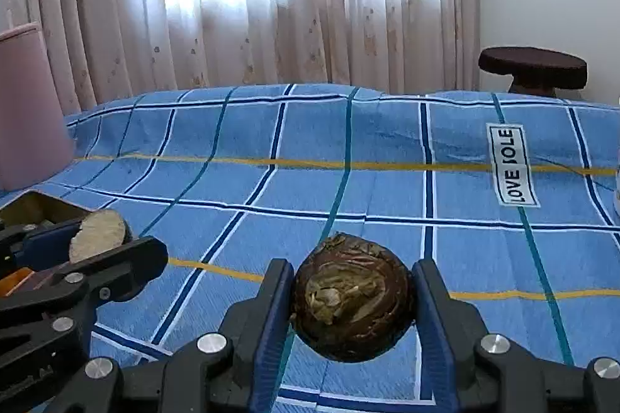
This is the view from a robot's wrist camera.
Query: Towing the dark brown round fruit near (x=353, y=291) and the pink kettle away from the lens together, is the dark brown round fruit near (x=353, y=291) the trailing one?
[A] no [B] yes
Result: [B] yes
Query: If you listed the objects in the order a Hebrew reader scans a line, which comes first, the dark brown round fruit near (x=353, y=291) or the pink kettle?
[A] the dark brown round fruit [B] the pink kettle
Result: [A] the dark brown round fruit
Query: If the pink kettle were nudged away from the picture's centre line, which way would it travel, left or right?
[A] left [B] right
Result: [A] left
